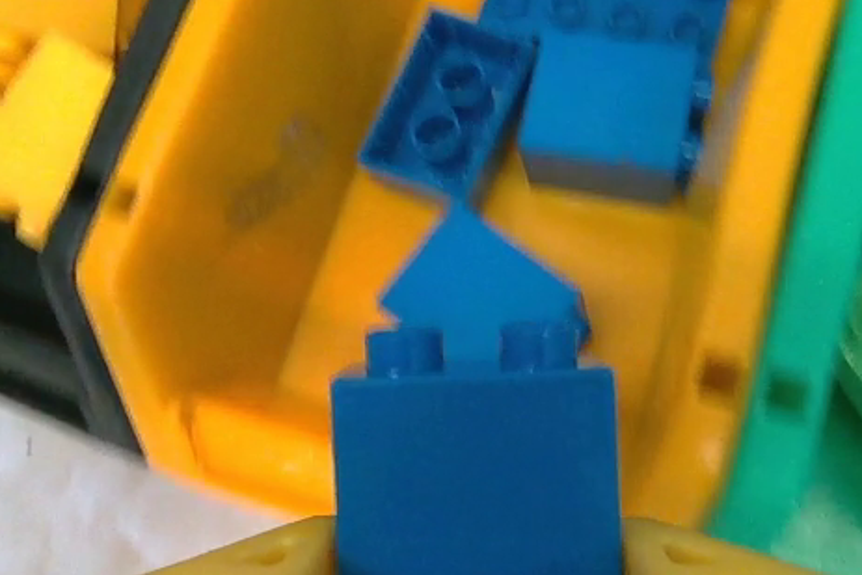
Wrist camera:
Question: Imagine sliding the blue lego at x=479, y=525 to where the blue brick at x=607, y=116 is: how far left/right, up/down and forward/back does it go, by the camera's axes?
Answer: right 3.1 cm, up 6.6 cm, forward 9.3 cm

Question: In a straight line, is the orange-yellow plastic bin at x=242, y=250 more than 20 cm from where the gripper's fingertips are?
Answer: no

